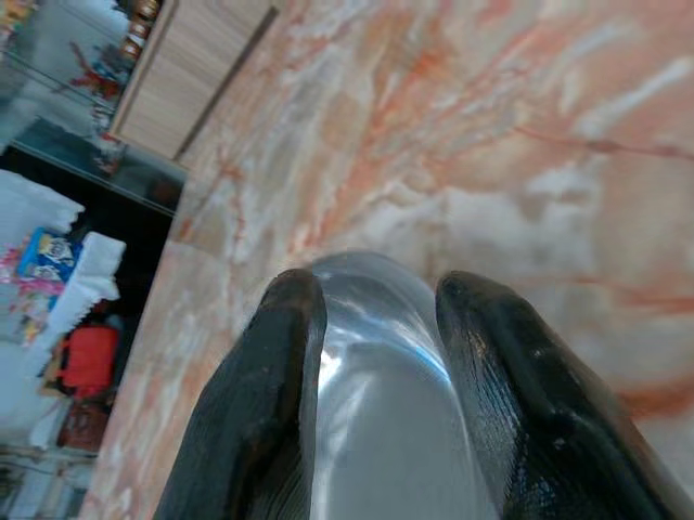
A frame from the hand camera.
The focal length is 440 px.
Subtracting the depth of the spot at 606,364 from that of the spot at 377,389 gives 6.3 centimeters.
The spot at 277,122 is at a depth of 53.4 centimeters.
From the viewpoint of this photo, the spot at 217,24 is 94.7 centimeters away.
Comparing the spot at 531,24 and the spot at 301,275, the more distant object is the spot at 531,24.
